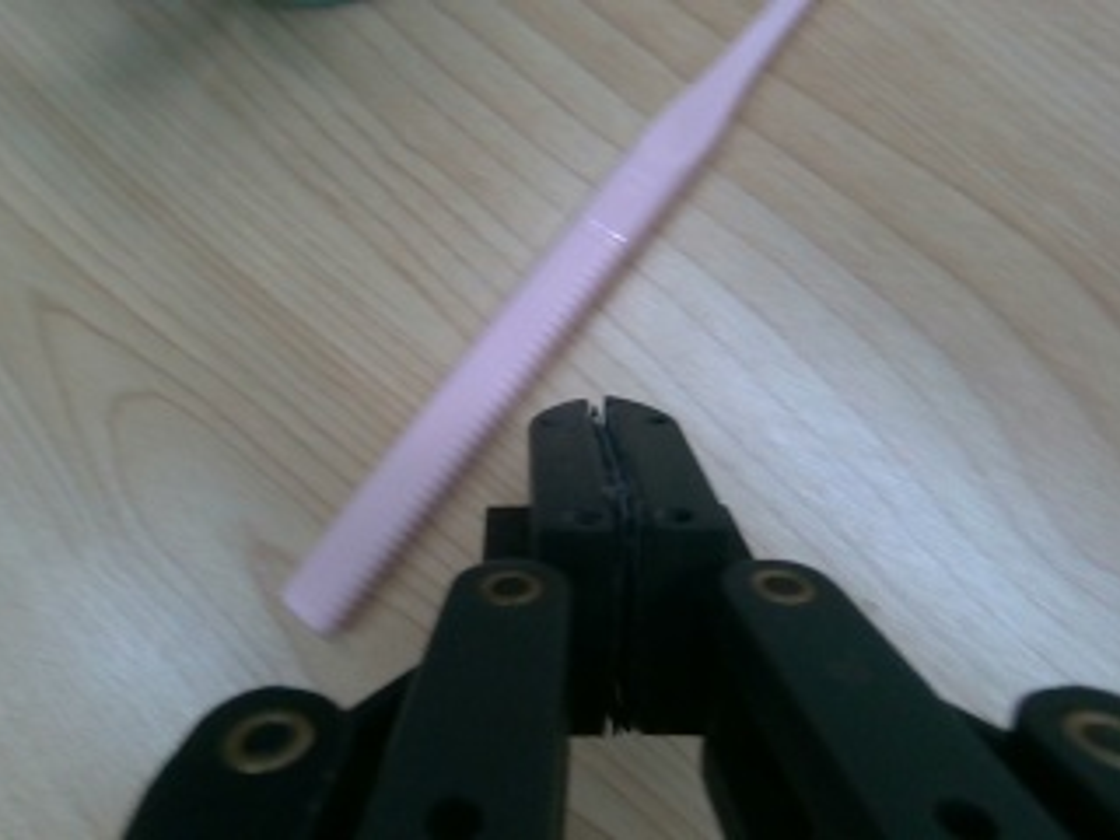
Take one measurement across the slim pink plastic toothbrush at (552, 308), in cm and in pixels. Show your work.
Physical size ≈ 1.2 cm
Edges: (521, 285), (571, 323)
Apparent size = √((571 - 521)² + (323 - 285)²) = 63 px
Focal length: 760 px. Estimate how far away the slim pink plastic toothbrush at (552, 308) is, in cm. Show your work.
Depth = focal length · physical size / apparent size = 760 · 1.2 / 63 = 14.5 cm
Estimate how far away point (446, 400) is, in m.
0.14
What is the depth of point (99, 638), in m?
0.14
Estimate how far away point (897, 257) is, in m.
0.14
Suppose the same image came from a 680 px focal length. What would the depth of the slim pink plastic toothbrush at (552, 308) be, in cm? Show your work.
Depth = focal length · physical size / apparent size = 680 · 1.2 / 63 = 13.0 cm
